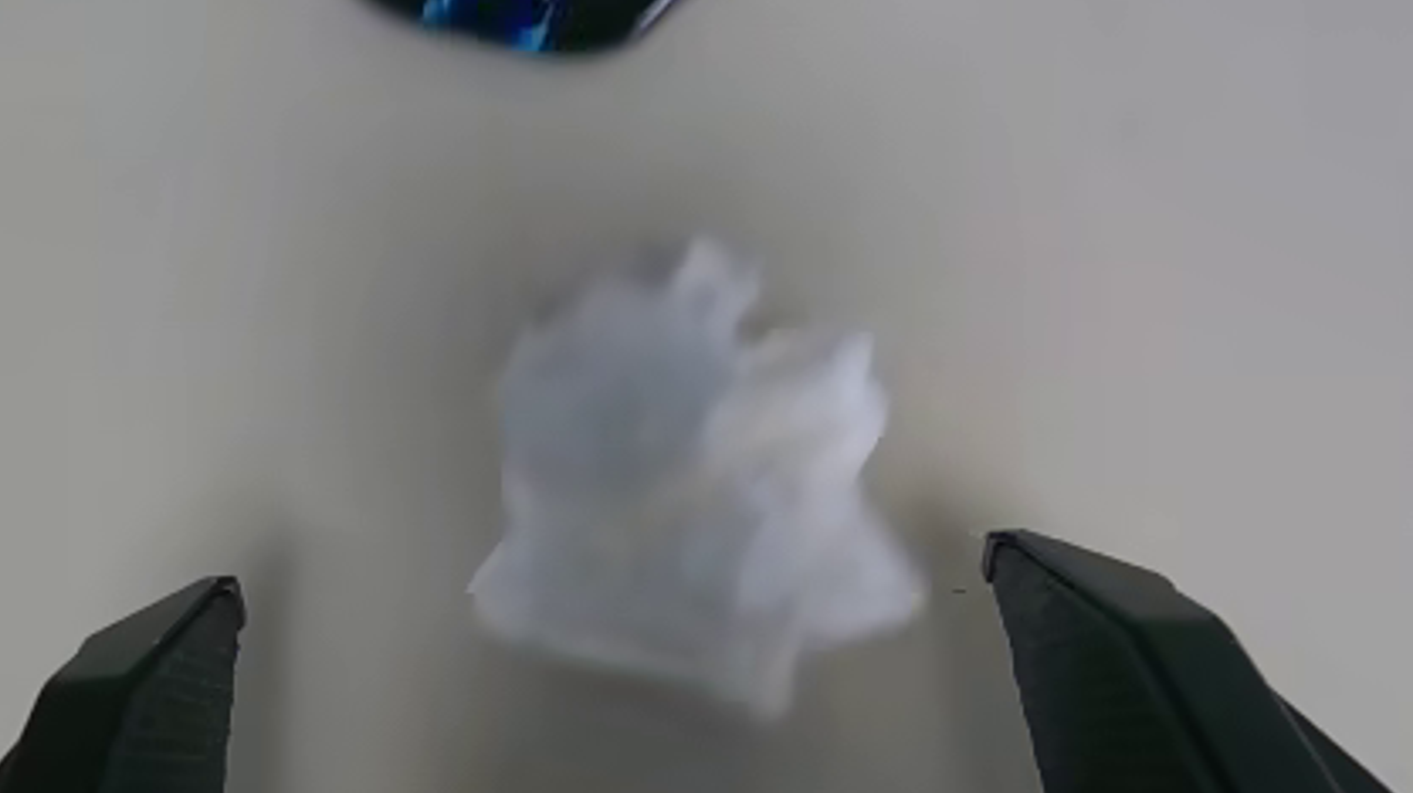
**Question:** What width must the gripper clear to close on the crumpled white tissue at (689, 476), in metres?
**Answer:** 0.048 metres.

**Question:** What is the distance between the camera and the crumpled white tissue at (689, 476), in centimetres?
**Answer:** 16.0 centimetres.

